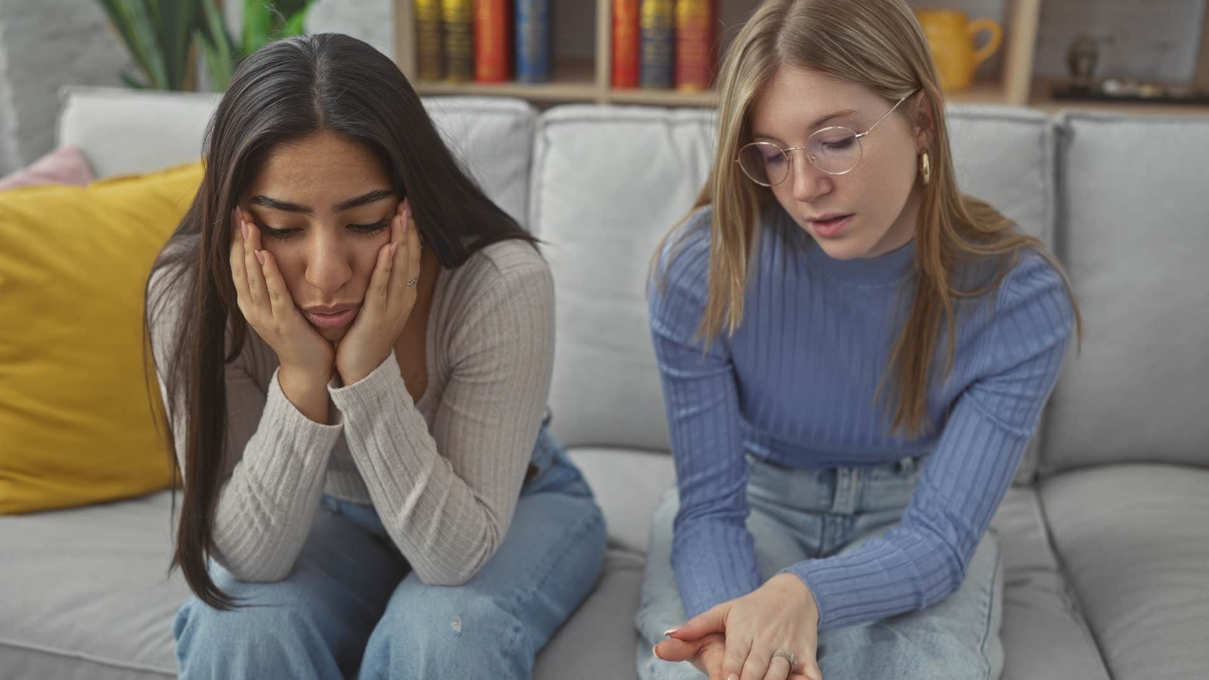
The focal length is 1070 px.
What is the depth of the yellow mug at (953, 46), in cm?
222.9
